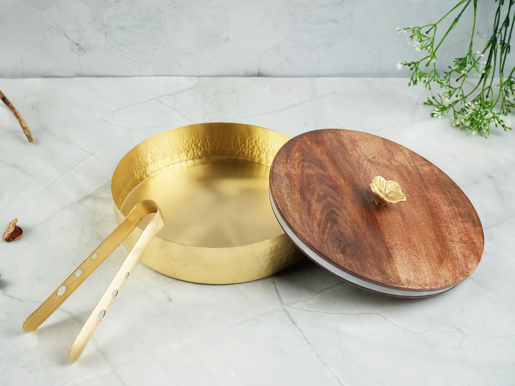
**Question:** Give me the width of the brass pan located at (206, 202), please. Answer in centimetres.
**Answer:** 23.1

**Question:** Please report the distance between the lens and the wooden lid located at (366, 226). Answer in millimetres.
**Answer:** 695

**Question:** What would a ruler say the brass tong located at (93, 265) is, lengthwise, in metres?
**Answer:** 0.180

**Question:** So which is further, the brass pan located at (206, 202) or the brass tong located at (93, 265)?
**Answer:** brass pan

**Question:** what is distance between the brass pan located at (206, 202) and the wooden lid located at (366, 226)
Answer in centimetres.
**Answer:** 21.7

